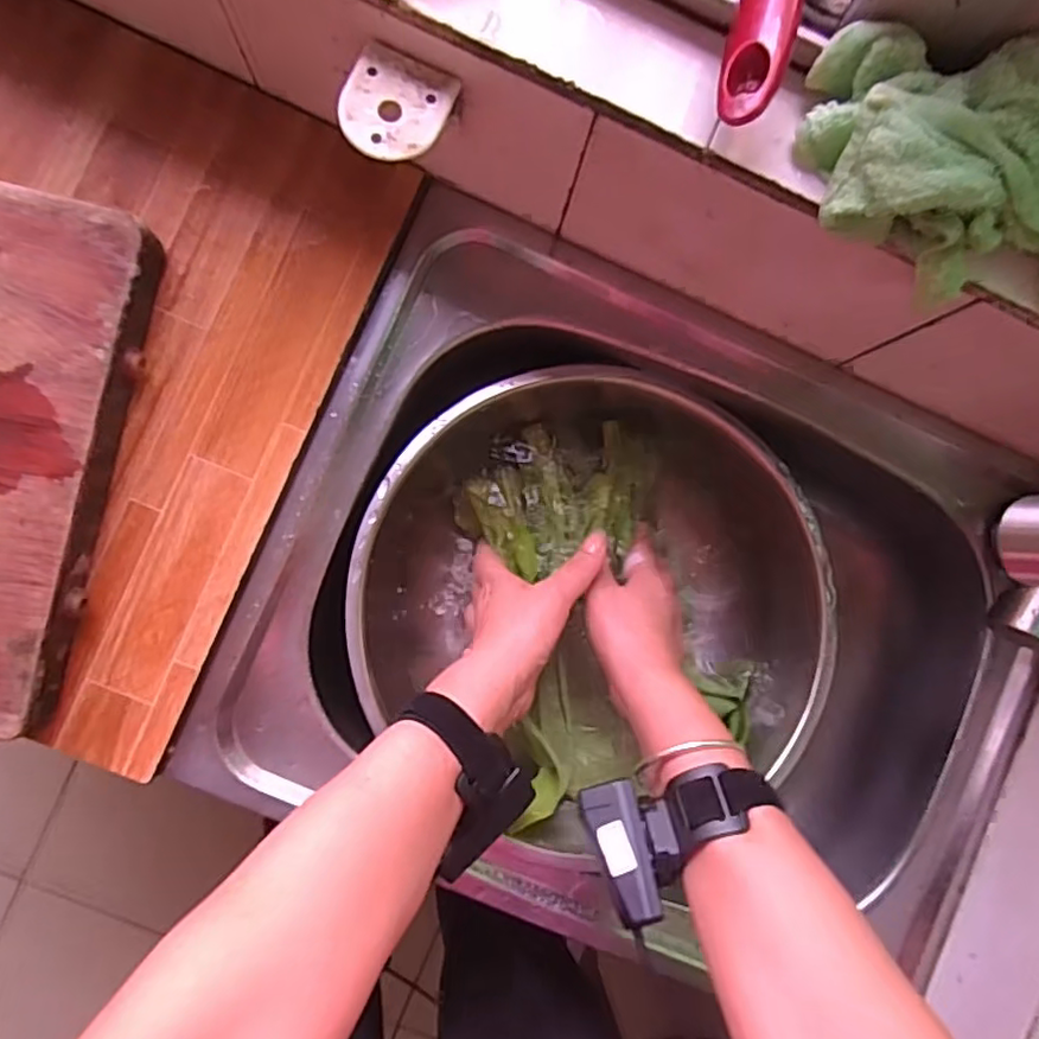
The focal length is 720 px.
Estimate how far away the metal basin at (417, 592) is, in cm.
51.6
